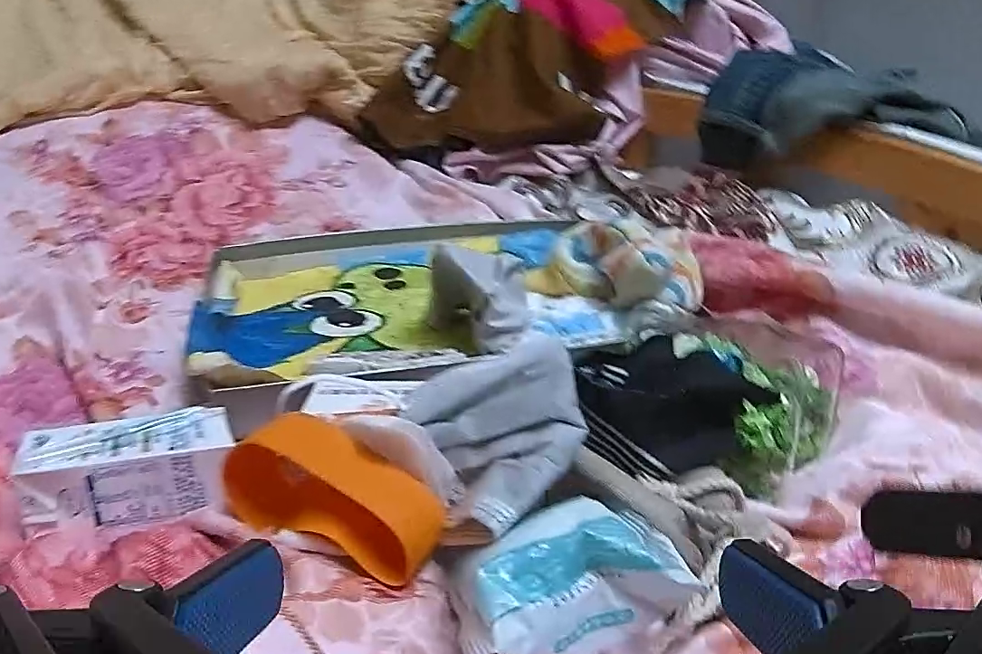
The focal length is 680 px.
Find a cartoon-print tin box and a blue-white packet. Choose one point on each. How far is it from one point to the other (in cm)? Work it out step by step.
Cartoon-print tin box: pixel (349, 303), depth ~ 55.2 cm
Blue-white packet: pixel (571, 588), depth ~ 22.3 cm
Offset across the image ~ 20.3 cm
Depth offset = 55.2 - 22.3 = 32.9 cm
Total distance = sqrt(offset across the image**2 + depth offset**2) = sqrt(20.3**2 + 32.9**2) = 38.7 cm
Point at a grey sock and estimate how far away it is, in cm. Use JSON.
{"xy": [508, 416], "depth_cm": 28.0}
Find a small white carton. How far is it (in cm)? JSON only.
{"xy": [119, 470], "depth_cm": 27.2}
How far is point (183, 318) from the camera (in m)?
0.515
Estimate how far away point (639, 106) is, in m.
0.790
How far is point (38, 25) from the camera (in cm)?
66.7
